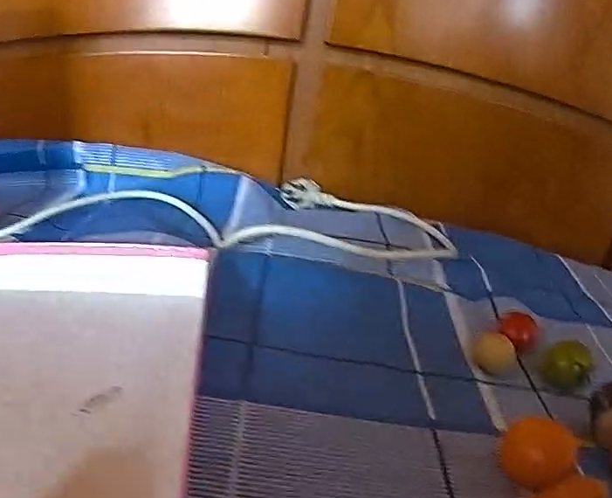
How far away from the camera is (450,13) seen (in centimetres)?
48.1

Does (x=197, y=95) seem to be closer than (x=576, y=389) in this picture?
No

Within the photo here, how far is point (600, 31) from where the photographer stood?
0.480 m

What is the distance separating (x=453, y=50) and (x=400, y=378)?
35.7cm

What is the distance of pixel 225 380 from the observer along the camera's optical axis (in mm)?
254

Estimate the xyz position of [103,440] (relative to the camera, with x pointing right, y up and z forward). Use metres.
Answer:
(-0.084, -0.074, 0.197)

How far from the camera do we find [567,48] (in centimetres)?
48.9

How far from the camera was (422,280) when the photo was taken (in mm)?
401

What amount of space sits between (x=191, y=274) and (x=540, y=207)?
41.1cm

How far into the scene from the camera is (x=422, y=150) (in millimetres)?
534

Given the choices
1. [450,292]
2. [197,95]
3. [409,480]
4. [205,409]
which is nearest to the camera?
[409,480]

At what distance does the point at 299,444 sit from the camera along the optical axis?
8.66 inches

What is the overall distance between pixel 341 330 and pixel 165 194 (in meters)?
0.256

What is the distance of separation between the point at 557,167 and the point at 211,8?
0.385 meters

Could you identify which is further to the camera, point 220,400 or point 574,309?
point 574,309

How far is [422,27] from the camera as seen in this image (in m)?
0.487

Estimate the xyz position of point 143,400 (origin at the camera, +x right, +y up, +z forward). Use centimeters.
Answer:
(-7.3, -6.4, 22.4)

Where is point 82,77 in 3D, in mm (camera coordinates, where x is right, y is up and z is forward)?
(-219, 187, 494)

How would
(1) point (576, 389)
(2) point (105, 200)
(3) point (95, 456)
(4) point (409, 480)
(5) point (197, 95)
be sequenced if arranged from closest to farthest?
(3) point (95, 456)
(4) point (409, 480)
(1) point (576, 389)
(2) point (105, 200)
(5) point (197, 95)

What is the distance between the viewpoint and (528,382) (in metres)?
0.306

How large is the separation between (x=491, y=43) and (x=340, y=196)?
0.736ft

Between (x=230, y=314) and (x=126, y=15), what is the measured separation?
346 mm

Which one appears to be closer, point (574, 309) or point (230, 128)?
point (574, 309)
